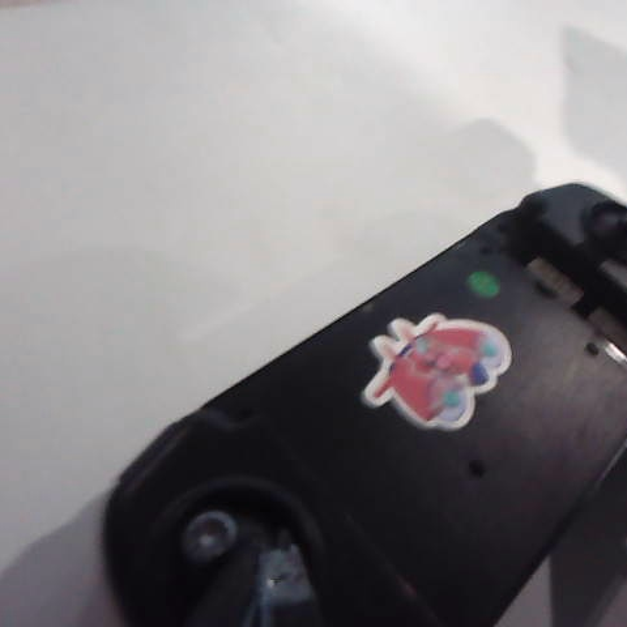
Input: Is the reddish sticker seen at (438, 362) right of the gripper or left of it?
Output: The answer is right.
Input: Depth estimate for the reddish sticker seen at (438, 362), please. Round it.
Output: Depth: 7in.
